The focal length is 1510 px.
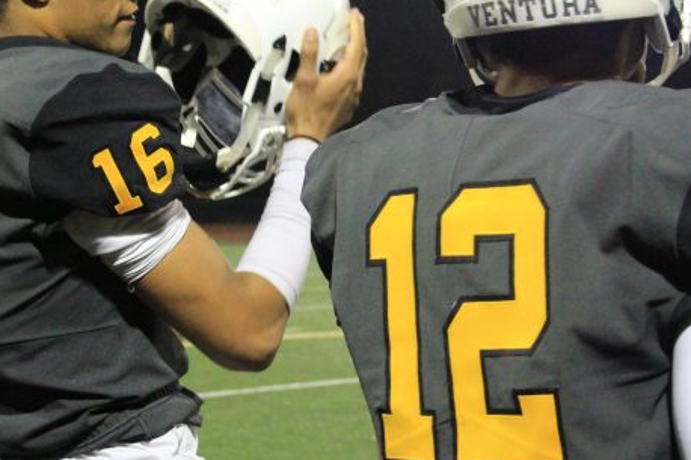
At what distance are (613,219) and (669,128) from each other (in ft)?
0.34

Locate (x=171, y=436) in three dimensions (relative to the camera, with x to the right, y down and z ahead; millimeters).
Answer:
(-248, 295, 2150)

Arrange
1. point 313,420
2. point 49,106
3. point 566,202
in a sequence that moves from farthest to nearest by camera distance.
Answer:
point 313,420 > point 49,106 > point 566,202

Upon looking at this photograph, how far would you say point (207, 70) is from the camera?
241cm

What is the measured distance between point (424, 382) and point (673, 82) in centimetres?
3594

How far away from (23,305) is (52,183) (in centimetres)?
20

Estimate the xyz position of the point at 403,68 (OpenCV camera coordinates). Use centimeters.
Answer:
(166, -464, 4373)

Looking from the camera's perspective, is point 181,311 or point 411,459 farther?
point 181,311

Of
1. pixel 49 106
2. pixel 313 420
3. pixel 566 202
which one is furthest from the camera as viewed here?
pixel 313 420

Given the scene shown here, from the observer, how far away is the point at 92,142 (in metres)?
1.98

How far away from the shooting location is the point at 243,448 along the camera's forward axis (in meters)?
8.19

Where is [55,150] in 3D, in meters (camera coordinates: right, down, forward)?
(-0.39, -0.11, 2.00)

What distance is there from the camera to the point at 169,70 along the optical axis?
243cm

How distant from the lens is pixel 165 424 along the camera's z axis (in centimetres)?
214

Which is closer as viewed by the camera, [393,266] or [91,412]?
[393,266]

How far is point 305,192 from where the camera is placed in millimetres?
1846

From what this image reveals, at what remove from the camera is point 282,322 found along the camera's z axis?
218 centimetres

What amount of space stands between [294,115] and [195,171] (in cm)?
19

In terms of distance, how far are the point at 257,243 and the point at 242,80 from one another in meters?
0.32

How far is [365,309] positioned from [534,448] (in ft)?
0.85

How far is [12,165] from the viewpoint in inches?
79.4

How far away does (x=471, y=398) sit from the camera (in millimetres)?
1629

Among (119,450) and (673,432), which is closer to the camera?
(673,432)
